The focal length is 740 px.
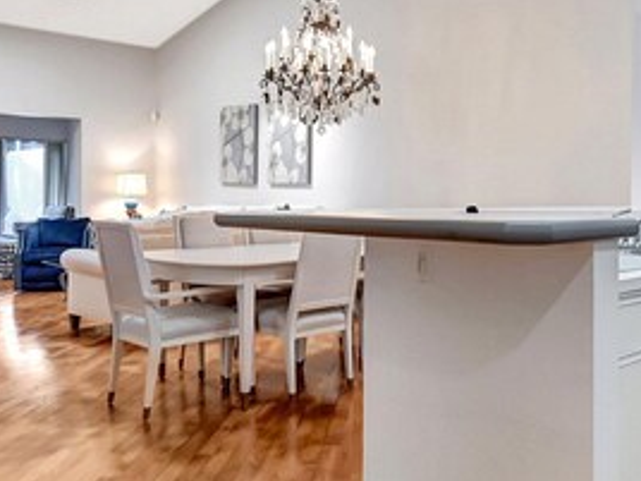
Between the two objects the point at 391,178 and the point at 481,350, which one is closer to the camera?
the point at 481,350

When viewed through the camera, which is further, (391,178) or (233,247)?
(391,178)

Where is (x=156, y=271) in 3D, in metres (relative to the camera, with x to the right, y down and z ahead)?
(-0.82, 0.16, 4.13)

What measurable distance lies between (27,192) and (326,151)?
5.02 meters

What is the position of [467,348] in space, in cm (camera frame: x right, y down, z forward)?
(40, 29, 195)

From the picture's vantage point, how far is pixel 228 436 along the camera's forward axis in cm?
346

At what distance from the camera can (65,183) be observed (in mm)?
10594

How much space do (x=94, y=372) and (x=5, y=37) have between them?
6.37 metres

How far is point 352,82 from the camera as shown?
5.00 metres

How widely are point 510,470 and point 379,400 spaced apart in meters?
0.51

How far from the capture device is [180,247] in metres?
5.18

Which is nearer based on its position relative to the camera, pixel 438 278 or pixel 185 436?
pixel 438 278

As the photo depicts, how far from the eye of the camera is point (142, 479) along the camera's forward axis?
3014 millimetres

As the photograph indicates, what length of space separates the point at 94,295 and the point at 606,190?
12.3ft

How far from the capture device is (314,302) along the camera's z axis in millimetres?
4060

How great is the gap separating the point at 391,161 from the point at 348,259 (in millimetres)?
2866

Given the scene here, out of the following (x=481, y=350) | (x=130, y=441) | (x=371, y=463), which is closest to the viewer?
(x=481, y=350)

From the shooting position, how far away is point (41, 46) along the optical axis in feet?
32.6

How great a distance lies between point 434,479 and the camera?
81.9 inches

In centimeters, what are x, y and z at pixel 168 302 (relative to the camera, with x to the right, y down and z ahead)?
(-79, 33, 426)

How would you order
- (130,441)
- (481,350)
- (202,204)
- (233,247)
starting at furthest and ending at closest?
(202,204), (233,247), (130,441), (481,350)

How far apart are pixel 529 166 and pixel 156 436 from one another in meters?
3.36

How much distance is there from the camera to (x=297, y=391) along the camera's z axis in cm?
415
